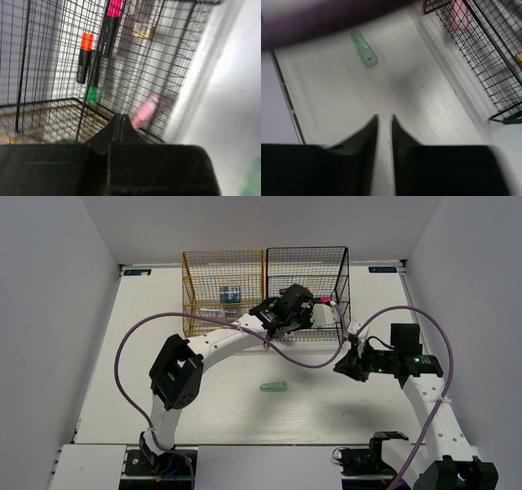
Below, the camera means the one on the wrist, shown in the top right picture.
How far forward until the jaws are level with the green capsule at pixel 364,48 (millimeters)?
approximately 195 mm
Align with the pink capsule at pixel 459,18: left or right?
right
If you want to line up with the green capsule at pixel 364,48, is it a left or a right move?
left
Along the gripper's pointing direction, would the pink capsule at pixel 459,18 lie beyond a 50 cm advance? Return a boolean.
false
